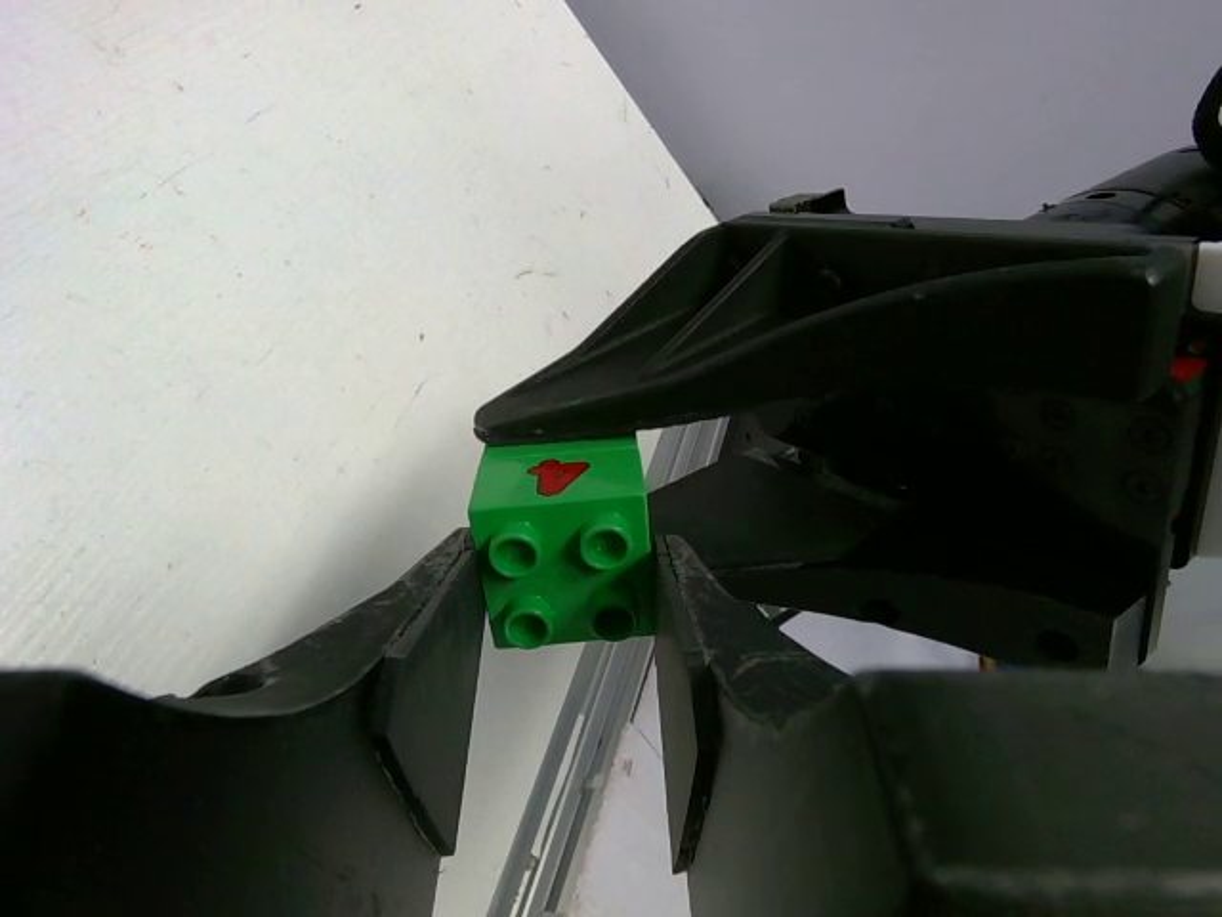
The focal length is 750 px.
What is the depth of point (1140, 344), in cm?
10.9
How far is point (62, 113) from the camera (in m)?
0.273
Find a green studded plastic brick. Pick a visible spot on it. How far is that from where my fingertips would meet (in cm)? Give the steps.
Where the fingertips would meet: pixel (569, 550), depth ≈ 14.9 cm
Green studded plastic brick: pixel (558, 511), depth ≈ 13.2 cm
Forward = object depth - fingertip depth = 13.2 - 14.9 = -1.7 cm
Right of the fingertips ≈ -0.1 cm
Down from the fingertips ≈ -0.9 cm
Total distance = √(forward² + right² + down²) = √((-1.7)² + (-0.1)² + (-0.9)²) = 1.9 cm
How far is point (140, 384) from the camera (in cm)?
27.2
